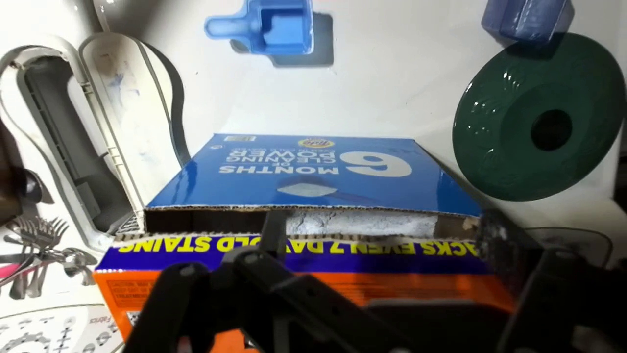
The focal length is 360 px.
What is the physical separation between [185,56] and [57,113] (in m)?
0.213

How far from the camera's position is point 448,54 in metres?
0.475

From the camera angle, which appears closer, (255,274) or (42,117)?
(255,274)

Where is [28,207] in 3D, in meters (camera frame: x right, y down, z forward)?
(-0.412, 0.040, 0.516)

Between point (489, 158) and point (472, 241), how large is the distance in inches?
12.31

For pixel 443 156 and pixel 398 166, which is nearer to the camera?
pixel 398 166

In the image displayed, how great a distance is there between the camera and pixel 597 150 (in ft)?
1.708

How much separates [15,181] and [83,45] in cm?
22.1

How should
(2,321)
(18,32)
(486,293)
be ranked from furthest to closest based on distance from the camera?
(2,321), (18,32), (486,293)

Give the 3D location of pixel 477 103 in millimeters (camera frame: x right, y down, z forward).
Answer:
(220, -104, 491)

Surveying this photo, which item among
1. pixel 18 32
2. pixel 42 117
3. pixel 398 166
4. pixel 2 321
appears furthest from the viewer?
pixel 2 321

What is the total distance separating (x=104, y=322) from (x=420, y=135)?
545mm

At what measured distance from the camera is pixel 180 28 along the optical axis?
0.462 meters

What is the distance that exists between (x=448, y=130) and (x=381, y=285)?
1.160 feet

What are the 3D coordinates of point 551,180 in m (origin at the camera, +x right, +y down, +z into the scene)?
(0.349, 0.002, 0.533)

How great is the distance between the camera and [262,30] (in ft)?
1.448

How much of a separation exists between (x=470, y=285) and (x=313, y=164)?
20.6cm

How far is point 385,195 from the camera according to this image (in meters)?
0.311

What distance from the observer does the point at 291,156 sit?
0.408m

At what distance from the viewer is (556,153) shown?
517 millimetres

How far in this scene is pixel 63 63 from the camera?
0.473 metres

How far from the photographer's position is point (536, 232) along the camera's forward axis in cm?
57.0

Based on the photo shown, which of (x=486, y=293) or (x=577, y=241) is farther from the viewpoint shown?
(x=577, y=241)
